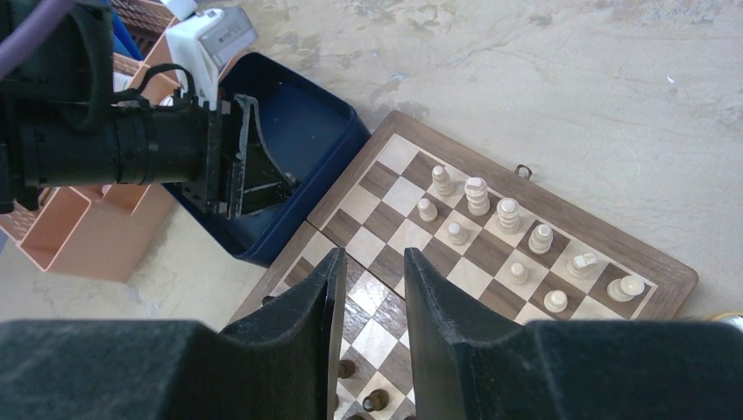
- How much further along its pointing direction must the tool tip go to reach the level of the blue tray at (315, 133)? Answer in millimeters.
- Around 266 millimeters.
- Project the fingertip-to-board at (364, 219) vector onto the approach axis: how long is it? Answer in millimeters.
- Around 140 millimeters.
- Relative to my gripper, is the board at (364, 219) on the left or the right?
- Left.
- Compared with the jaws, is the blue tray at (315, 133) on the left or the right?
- Left.
